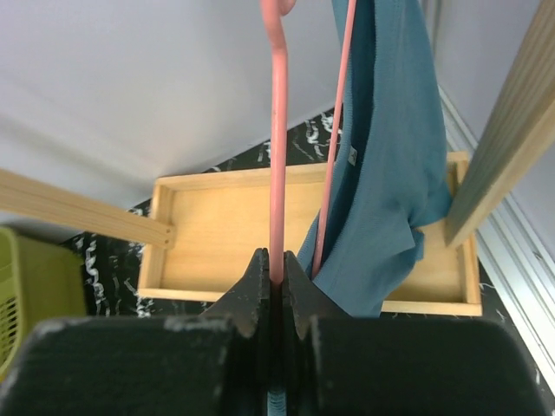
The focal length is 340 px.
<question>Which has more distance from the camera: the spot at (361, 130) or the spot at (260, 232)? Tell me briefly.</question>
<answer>Farther: the spot at (260, 232)</answer>
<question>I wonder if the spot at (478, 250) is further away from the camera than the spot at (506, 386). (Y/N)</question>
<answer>Y</answer>
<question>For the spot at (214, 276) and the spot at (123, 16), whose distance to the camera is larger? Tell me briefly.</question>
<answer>Looks like the spot at (214, 276).</answer>
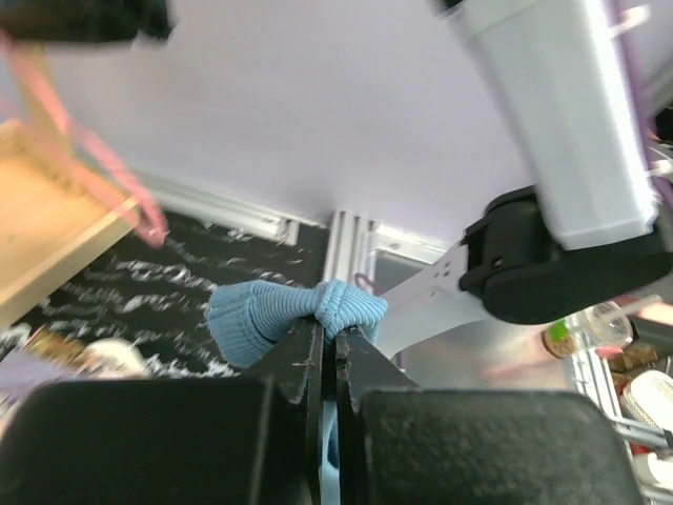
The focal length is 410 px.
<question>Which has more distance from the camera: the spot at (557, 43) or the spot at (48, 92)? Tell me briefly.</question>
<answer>Farther: the spot at (48, 92)</answer>
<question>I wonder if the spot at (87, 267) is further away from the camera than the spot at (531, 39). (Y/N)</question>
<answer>Y</answer>
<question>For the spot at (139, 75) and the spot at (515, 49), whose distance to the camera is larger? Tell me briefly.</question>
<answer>Looks like the spot at (139, 75).</answer>
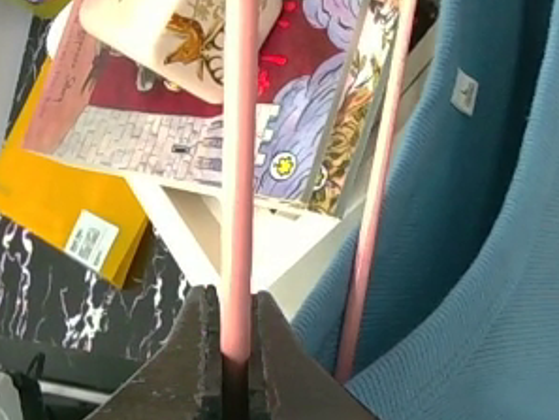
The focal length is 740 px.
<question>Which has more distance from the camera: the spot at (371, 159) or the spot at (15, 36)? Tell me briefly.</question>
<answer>Farther: the spot at (15, 36)</answer>
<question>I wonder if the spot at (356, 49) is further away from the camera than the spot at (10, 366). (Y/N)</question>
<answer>N</answer>
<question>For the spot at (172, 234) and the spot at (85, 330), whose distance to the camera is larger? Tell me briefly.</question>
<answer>Looks like the spot at (85, 330).</answer>
